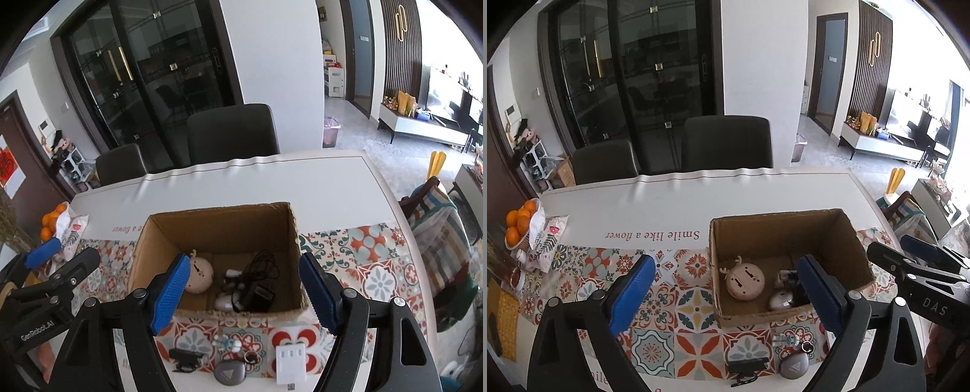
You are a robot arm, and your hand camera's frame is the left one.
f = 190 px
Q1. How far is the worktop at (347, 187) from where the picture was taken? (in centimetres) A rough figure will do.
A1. 44cm.

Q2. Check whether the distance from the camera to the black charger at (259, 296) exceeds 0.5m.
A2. No.

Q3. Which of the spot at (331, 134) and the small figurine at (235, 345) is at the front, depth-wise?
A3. The small figurine at (235, 345).

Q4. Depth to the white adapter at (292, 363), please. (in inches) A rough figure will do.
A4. 9in.

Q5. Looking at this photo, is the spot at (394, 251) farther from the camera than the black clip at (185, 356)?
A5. Yes.

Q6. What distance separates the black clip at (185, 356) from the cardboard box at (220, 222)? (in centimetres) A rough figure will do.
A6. 25cm.

